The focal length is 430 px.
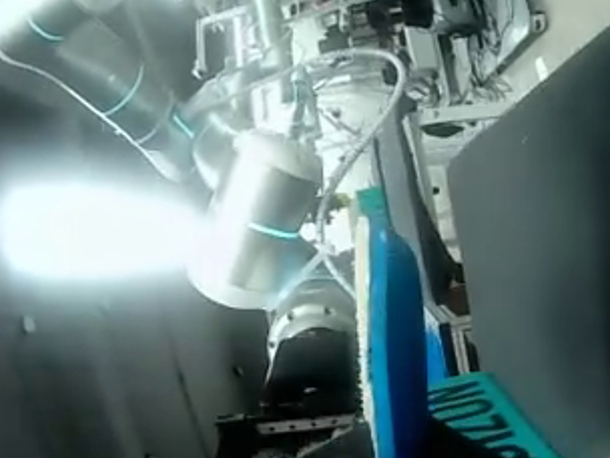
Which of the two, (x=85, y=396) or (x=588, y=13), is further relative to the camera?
(x=85, y=396)

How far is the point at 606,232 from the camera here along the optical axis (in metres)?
0.222

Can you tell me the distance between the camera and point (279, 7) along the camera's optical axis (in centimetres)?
161.1

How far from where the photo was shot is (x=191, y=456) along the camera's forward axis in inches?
115.80

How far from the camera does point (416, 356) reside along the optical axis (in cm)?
8.6

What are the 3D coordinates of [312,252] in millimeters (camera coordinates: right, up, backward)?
(7, -22, -409)

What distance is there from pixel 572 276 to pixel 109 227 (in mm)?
2493

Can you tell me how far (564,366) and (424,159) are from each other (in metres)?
0.965

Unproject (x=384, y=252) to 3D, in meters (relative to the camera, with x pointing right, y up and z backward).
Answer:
(0.018, -0.005, -0.094)

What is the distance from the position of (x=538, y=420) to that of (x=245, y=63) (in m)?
1.467

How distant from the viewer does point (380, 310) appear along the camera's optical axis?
8.9cm

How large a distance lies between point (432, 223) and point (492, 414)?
2.628ft

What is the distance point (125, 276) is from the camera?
285.3cm

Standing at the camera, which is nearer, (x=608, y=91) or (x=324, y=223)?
(x=608, y=91)

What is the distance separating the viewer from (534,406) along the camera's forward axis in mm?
407

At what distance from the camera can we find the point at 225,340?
158.80 inches

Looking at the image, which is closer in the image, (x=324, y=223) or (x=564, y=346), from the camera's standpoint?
(x=564, y=346)

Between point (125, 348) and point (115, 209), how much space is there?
3.085 ft

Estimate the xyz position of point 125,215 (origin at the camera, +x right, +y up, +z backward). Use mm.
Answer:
(-1140, 95, -2504)

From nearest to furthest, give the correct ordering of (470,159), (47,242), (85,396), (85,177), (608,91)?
(608,91)
(470,159)
(47,242)
(85,396)
(85,177)

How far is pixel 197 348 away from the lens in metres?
3.523

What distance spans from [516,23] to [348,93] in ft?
7.078

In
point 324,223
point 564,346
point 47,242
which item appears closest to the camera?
point 564,346
